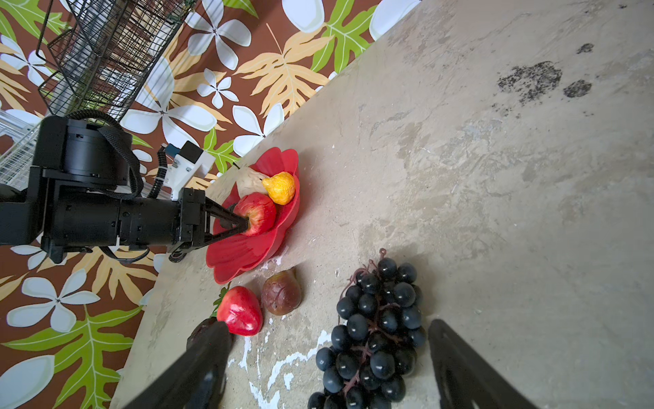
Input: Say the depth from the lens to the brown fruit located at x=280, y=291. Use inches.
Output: about 11.3 in
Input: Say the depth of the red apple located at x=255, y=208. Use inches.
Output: about 15.2 in
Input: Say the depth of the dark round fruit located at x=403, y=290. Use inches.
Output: about 7.6 in
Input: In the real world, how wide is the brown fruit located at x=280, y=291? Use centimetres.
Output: about 5.3 cm
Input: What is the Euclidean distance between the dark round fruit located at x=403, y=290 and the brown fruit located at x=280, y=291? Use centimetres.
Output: about 15.8 cm
